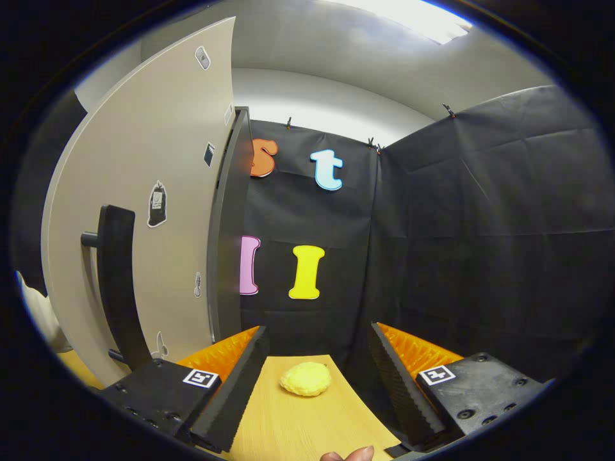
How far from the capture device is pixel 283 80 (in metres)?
1.239

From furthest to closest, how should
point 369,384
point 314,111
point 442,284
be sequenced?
point 314,111, point 369,384, point 442,284

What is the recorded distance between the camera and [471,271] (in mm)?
532

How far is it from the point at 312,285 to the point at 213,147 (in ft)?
2.995

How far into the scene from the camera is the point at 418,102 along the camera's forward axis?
4.981ft

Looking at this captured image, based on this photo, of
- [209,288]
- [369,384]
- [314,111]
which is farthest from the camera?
[314,111]

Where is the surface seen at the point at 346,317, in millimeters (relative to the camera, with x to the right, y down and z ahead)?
(224, 584, 1091)

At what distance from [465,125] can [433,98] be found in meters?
1.465

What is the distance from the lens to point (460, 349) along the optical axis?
457mm

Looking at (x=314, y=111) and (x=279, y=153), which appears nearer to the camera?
(x=279, y=153)

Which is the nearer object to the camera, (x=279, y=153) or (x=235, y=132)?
(x=235, y=132)

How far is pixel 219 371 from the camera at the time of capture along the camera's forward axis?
7.4 cm

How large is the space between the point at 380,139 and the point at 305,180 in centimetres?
74.0

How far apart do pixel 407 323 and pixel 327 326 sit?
48.4 cm

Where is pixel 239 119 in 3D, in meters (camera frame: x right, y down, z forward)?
(-0.173, -0.317, 0.427)

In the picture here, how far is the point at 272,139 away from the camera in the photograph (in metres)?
1.040

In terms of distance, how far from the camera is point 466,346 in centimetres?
43.7

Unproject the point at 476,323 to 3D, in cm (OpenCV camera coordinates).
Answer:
(56.4, 35.2, 44.5)

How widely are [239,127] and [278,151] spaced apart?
65.8 cm

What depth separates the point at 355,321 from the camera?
110.2 cm

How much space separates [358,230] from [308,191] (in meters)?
0.373

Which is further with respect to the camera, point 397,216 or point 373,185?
point 373,185

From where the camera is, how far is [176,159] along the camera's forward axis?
0.216 m
